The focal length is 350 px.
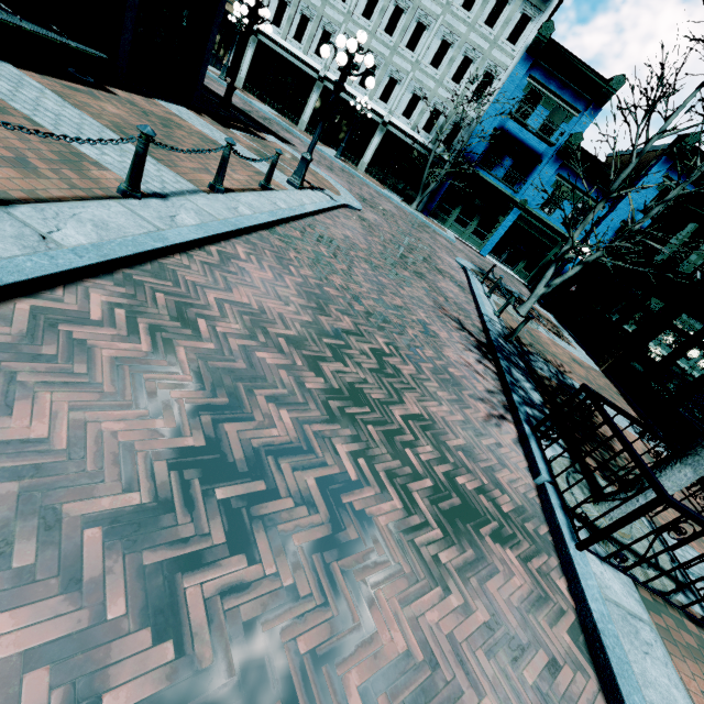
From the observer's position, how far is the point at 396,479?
326cm

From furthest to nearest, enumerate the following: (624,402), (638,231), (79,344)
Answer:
(638,231)
(624,402)
(79,344)

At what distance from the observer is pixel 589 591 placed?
128 inches

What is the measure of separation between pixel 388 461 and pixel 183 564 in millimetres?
1959

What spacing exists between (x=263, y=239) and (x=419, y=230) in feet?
44.6

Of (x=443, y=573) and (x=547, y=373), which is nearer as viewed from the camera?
(x=443, y=573)

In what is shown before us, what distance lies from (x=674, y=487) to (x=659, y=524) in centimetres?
193

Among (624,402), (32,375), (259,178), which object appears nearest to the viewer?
(32,375)

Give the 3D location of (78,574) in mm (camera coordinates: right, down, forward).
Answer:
(-1282, 1044, 1650)

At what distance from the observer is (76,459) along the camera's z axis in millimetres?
2008

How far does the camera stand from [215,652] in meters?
1.69

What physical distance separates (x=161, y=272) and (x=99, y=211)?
0.91 m

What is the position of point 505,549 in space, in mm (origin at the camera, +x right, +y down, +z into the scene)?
(1444, 1858, 3312)

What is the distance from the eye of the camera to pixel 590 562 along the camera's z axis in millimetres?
3611

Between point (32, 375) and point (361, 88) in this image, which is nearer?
point (32, 375)

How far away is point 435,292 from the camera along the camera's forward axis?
9602 mm

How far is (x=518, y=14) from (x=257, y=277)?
85.0 ft

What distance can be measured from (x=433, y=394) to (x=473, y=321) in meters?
5.05

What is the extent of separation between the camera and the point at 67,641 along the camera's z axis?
1478mm

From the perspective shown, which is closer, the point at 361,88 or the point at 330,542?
the point at 330,542

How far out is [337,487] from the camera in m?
2.82

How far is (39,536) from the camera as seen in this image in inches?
66.1

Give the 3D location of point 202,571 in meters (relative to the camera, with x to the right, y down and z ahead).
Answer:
(-0.81, 1.20, 1.92)
